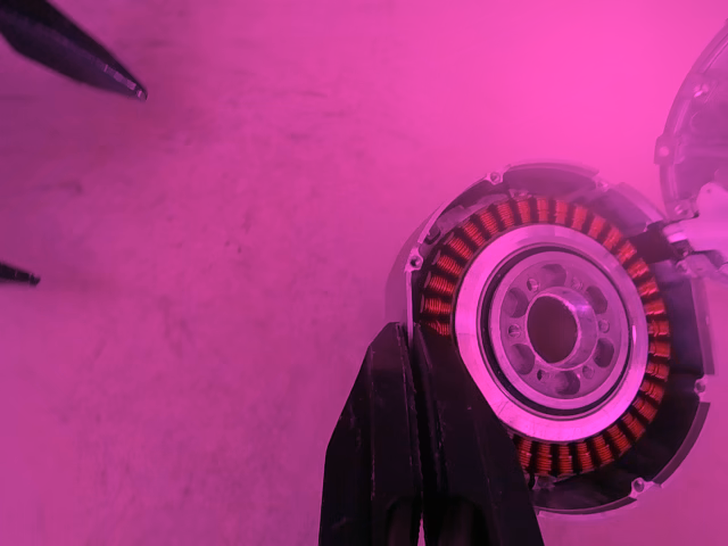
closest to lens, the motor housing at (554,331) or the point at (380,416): The point at (380,416)
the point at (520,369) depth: 11.1 cm
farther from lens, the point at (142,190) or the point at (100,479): The point at (142,190)
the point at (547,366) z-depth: 10.8 cm
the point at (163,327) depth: 17.2 cm
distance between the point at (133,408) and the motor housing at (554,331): 14.5 cm
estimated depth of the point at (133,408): 16.1 cm
